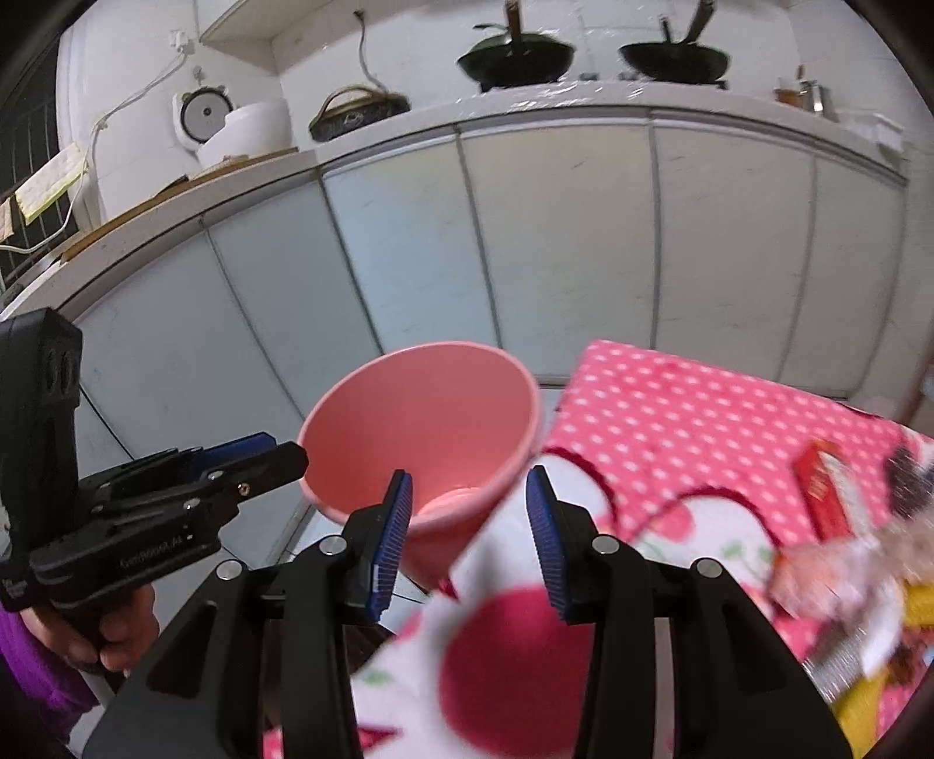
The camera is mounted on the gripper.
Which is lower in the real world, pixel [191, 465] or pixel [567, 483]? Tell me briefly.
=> It's pixel [567, 483].
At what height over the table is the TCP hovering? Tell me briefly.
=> I'd estimate 9.2 cm.
